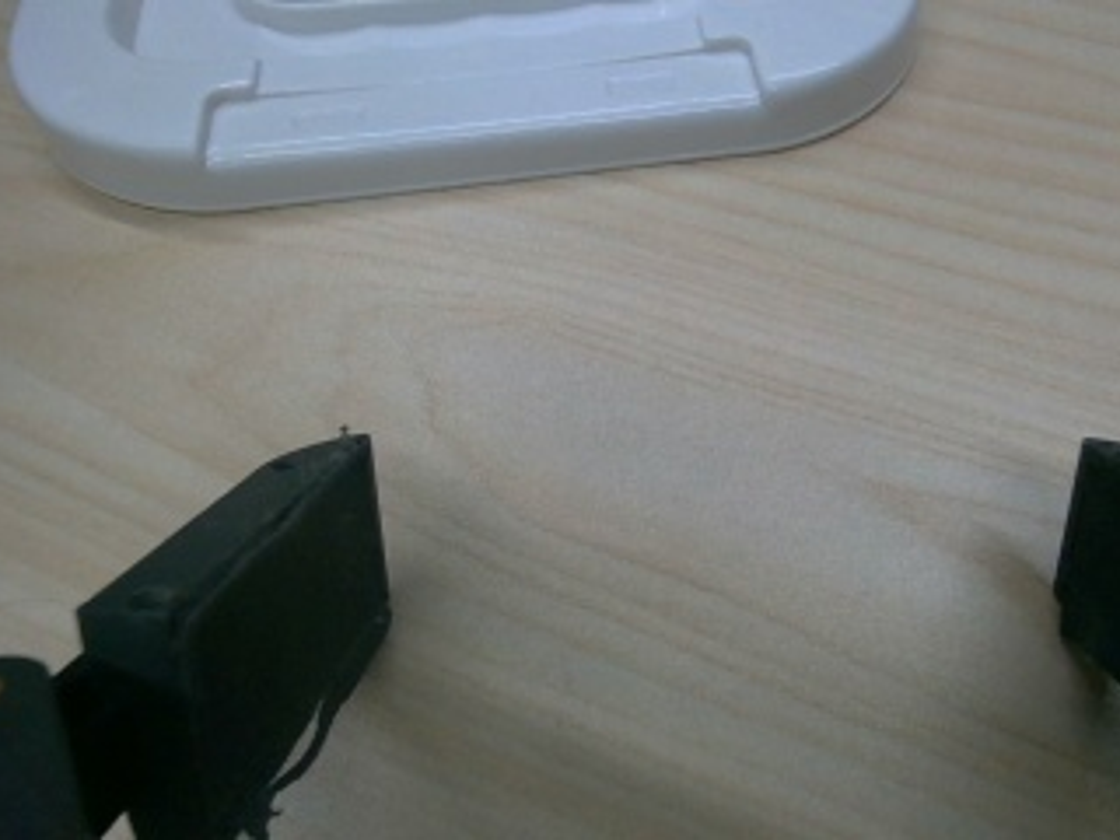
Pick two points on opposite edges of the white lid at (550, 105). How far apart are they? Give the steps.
Physical span ~ 14.4 cm
Edge pixels: (29, 105), (873, 105)
Span in pixels = 873 - 29 = 844 px
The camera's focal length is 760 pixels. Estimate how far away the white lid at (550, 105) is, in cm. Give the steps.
Depth = focal length * physical span / span in pixels = 760 * 14.4 / 844 = 13.0 cm
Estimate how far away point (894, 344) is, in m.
0.117
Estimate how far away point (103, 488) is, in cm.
10.7
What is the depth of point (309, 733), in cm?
9.1
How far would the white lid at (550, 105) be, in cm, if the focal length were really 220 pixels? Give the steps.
Depth = focal length * physical span / span in pixels = 220 * 14.4 / 844 = 3.8 cm
